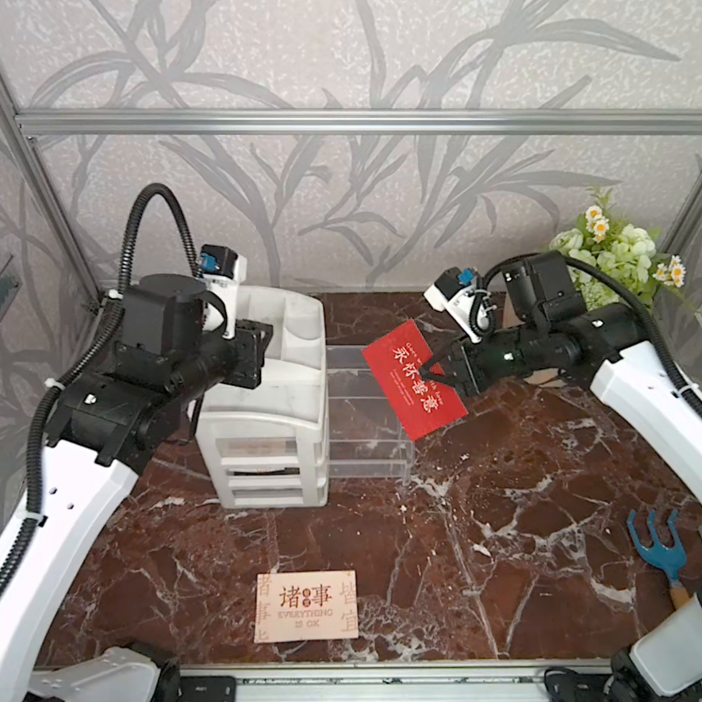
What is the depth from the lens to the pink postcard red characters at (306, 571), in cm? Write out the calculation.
Edges: (256, 573), (355, 569)
True size: about 14.5 cm
Size in pixels = sqrt((355 - 256)^2 + (573 - 569)^2) = 99 px
Focal length: about 580 px
Distance = focal length * true size / size in pixels = 580 * 14.5 / 99 = 84.9 cm
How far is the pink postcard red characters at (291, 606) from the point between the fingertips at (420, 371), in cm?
38.8
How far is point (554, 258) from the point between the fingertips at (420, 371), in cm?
23.5
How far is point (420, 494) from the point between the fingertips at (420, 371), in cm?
27.4
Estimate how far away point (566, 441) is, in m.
1.009
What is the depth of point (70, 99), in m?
0.949
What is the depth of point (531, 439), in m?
1.010
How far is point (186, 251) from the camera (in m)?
0.579
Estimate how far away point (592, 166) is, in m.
1.057
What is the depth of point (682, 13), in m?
0.862
